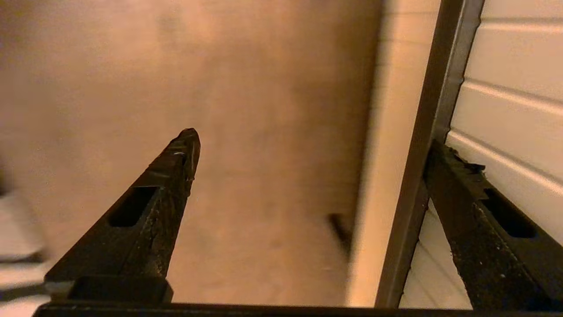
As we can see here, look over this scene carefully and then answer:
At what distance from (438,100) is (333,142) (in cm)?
24.1

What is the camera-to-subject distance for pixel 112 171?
0.390 m

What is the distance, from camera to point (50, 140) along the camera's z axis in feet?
1.175

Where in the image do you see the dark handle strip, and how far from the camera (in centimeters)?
(433, 132), 19.4 centimeters

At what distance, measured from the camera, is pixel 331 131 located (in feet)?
1.371

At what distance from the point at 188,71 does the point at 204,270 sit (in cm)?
34.1

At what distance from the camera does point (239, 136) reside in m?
0.398

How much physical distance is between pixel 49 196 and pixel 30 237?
8.4 centimetres

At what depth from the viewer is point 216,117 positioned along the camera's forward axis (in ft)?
1.246

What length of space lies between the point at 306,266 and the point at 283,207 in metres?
0.150

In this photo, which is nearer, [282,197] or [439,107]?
[439,107]

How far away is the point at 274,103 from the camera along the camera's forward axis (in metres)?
0.384

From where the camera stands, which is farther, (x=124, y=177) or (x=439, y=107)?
(x=124, y=177)

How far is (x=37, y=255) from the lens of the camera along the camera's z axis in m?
0.429

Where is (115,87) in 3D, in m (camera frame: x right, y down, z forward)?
(-0.206, -0.089, 0.342)

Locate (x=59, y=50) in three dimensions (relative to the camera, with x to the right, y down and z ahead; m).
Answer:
(-0.254, -0.124, 0.315)

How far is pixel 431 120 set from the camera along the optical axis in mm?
193
